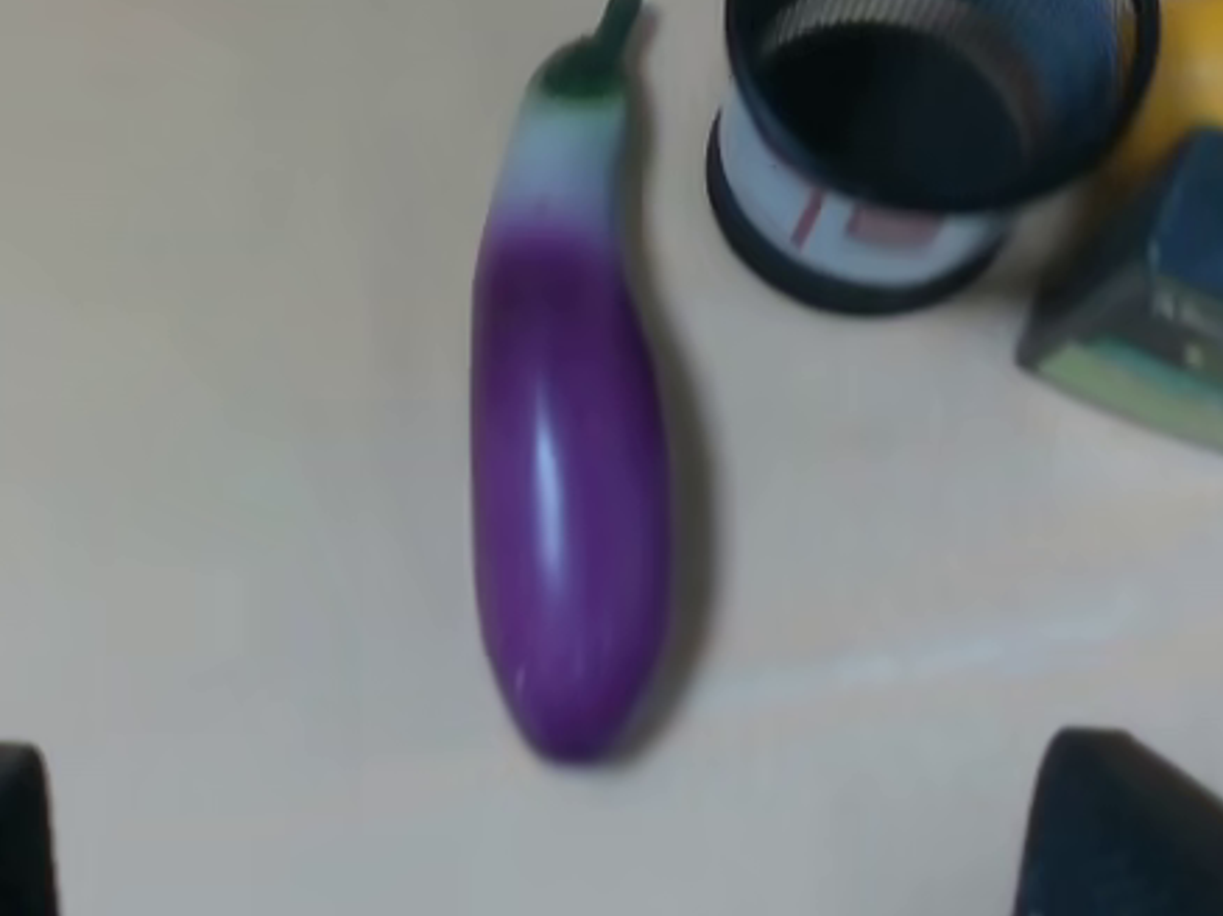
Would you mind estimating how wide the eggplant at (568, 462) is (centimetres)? ~4.5 cm
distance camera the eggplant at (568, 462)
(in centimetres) ~39.5 cm
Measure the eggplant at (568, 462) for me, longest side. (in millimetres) ~187 mm
